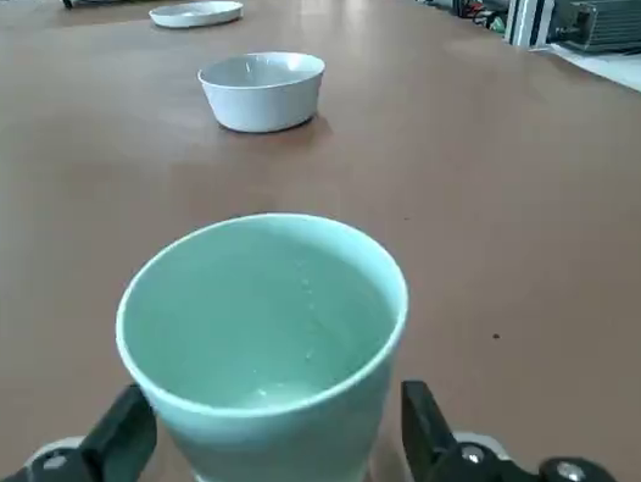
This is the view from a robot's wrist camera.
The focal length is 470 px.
### how far away is pixel (5, 99) from the camera in this shot
Answer in meters. Reply in plain English.
Pixel (5, 99) lies at roughly 0.546 m from the camera.

### I'd like the distance from the camera to pixel (219, 45). Answer in meters. Reply in plain English.
In this image, the depth of pixel (219, 45) is roughly 0.728 m.

### is there a green cup here
(Y/N)
Y

